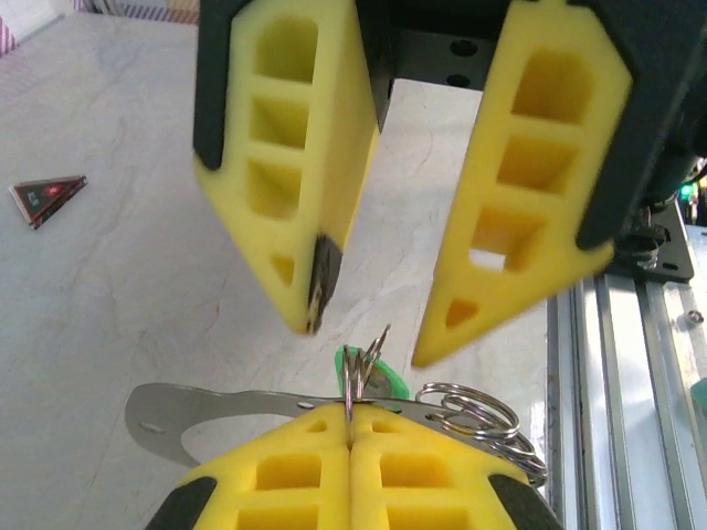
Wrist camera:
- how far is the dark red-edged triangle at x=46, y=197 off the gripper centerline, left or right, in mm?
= left by 275
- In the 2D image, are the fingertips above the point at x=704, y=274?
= no
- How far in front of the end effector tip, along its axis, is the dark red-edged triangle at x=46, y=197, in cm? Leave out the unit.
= 31.3
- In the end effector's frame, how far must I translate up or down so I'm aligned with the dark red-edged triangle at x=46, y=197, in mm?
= down by 43
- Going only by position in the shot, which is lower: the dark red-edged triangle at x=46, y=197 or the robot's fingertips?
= the robot's fingertips
